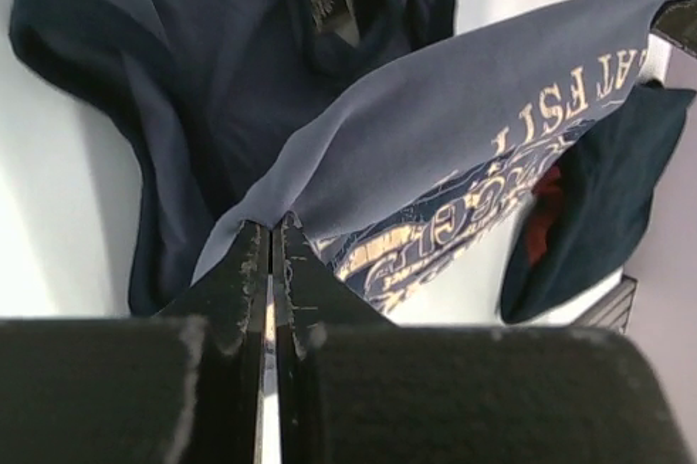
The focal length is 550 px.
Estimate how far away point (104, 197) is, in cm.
24.3
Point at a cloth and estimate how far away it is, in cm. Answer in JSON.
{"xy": [611, 170], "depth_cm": 52.6}
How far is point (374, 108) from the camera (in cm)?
17.0
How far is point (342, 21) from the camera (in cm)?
30.2
